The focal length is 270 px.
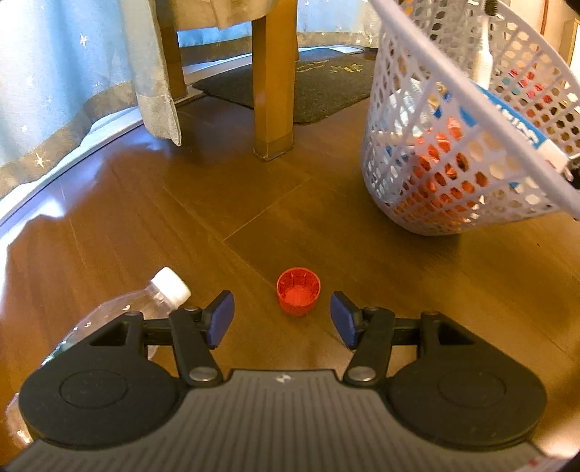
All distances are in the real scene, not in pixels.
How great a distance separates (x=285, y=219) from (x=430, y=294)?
0.594 ft

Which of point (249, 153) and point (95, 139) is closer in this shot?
point (249, 153)

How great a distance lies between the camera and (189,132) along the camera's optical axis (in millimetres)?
436

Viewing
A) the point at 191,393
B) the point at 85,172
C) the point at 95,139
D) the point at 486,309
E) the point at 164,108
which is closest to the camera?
the point at 191,393

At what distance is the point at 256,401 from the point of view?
51 mm

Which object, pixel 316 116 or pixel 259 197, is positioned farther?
pixel 316 116

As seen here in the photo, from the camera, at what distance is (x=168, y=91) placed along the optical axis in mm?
250

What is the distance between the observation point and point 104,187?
35.0 cm

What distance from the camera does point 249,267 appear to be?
0.869 ft

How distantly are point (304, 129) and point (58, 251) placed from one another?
0.436 meters

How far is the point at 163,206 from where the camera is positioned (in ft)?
1.046

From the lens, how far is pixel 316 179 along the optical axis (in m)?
0.349

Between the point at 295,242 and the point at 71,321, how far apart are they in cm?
27.4

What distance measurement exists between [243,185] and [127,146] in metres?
0.279

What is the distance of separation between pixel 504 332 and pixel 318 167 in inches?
12.66

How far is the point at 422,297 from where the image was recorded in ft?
0.782

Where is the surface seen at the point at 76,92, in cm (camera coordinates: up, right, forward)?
(25.2, -37.8, 31.8)

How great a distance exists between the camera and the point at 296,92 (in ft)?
1.750

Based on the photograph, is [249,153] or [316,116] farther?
[316,116]

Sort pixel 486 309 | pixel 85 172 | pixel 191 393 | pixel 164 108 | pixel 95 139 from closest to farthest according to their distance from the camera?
pixel 191 393 < pixel 486 309 < pixel 164 108 < pixel 85 172 < pixel 95 139

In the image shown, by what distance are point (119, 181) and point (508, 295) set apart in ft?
1.859

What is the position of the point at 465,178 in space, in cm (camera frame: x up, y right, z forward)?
(3.4, 11.5, 13.9)

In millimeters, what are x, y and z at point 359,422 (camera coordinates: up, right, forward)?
(-40, 15, 43)
